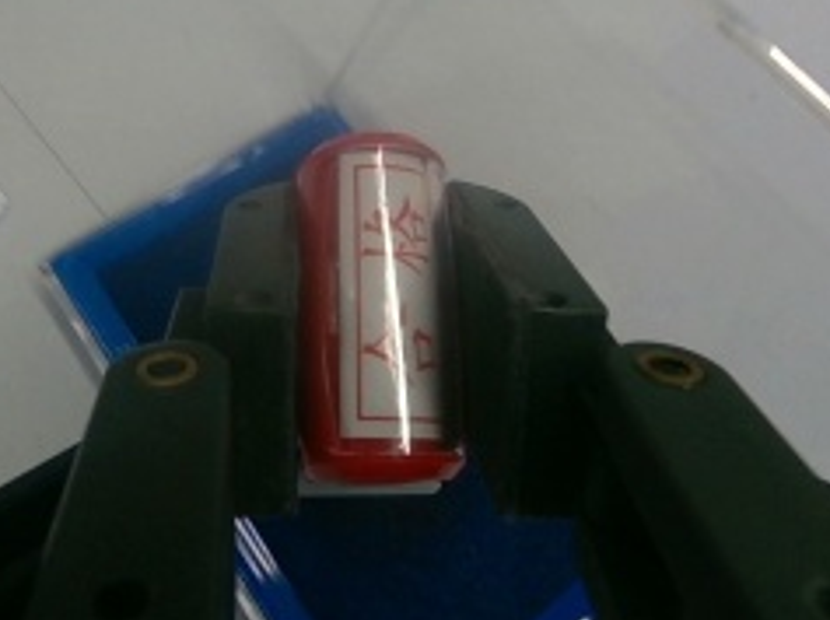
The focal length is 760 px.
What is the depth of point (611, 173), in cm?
21.9
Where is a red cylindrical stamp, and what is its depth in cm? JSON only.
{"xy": [379, 436], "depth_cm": 8.1}
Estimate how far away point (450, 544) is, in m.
0.16
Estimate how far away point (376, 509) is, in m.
0.16
